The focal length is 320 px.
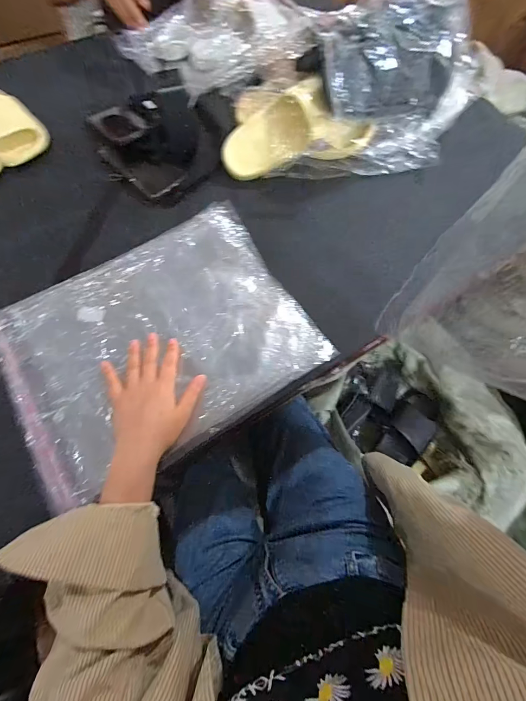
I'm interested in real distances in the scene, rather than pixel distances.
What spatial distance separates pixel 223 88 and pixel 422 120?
0.415 metres

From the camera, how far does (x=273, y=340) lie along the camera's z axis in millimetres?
456

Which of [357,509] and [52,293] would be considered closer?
[52,293]

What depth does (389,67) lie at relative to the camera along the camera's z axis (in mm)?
482

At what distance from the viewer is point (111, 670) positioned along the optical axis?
30.3 cm

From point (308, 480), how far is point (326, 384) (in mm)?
343

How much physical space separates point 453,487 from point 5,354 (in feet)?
3.108

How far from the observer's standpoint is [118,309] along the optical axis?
46.0cm

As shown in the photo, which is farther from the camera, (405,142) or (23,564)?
(405,142)

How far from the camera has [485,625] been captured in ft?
0.923

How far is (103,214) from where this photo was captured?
1.815ft

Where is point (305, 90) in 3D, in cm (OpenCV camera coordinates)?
(6.6, -41.7, 50.0)

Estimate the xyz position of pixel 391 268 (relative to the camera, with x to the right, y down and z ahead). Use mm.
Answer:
(216, -140, 548)

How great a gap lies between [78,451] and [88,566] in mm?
125

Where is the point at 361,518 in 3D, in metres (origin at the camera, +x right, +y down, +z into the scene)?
(0.153, 0.261, 0.522)

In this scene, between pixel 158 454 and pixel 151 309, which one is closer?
pixel 158 454

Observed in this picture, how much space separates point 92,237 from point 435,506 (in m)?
0.636

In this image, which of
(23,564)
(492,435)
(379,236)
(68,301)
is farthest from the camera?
(492,435)

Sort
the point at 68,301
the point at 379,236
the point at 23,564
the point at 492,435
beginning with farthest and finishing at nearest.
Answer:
1. the point at 492,435
2. the point at 379,236
3. the point at 68,301
4. the point at 23,564

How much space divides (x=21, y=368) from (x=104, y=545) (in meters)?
0.254

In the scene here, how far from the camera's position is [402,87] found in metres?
0.506

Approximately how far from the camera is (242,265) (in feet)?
1.605

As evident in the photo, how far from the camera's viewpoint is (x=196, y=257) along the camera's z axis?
483 millimetres
